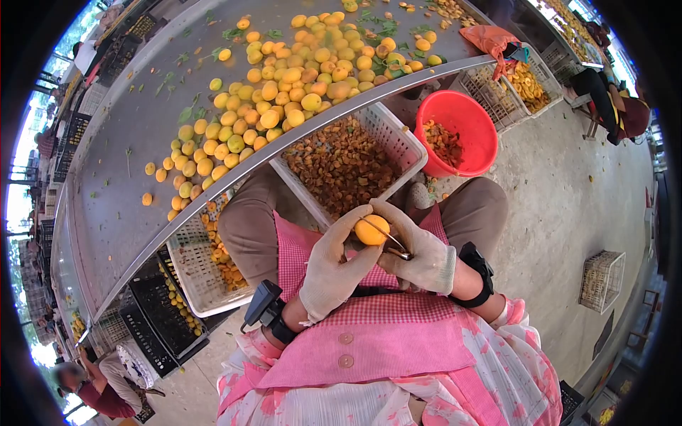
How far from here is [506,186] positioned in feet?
2.686

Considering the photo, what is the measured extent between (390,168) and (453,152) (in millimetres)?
296

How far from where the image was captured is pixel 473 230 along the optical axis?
1.268 ft

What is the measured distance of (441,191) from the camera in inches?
32.85

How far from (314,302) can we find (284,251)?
25.1 centimetres

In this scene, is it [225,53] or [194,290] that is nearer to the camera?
[225,53]

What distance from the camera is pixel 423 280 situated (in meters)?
0.235

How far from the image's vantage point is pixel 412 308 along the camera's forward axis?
0.878 ft

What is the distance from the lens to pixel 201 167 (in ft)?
1.396

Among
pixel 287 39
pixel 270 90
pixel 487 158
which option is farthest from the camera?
pixel 487 158

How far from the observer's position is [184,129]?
16.67 inches

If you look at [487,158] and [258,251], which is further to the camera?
[487,158]

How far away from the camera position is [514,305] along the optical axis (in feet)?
0.831

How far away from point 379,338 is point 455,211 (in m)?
0.342

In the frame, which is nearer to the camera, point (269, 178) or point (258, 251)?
point (258, 251)

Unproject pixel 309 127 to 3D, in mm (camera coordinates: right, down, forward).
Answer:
(-58, -189, 387)

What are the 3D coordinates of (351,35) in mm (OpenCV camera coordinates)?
(30, -481, 394)

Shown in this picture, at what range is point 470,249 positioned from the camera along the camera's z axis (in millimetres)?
293

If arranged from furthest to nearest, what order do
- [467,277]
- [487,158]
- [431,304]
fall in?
[487,158], [431,304], [467,277]

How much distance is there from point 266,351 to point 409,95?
103.6 cm

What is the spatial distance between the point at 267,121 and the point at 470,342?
1.656 ft

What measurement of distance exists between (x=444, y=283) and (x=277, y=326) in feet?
0.706

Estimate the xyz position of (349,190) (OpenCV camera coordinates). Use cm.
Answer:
(3.6, -12.5, 76.9)
